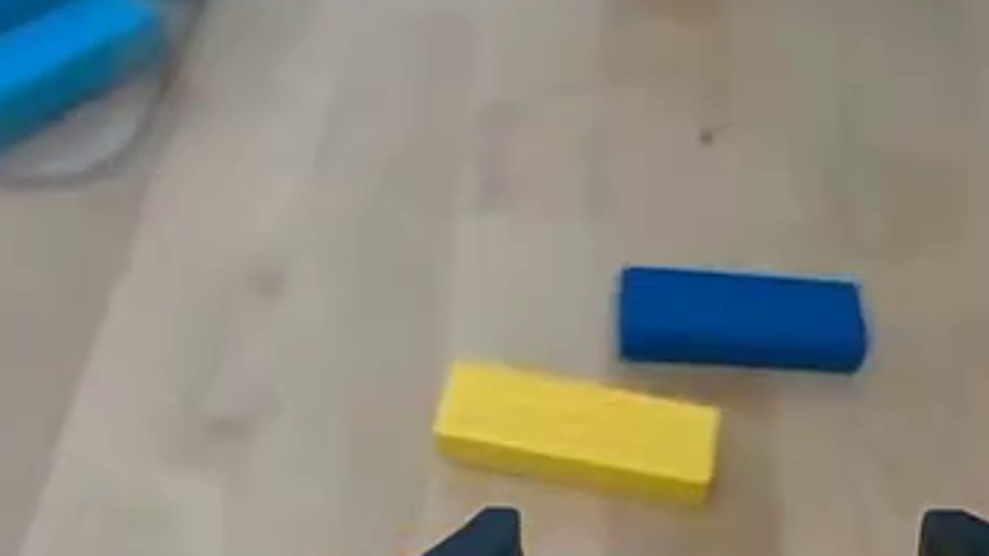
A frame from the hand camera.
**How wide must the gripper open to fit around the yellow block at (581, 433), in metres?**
That'd be about 0.027 m.

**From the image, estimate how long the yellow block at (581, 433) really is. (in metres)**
0.072 m.

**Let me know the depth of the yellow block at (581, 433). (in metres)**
Estimated at 0.247 m.

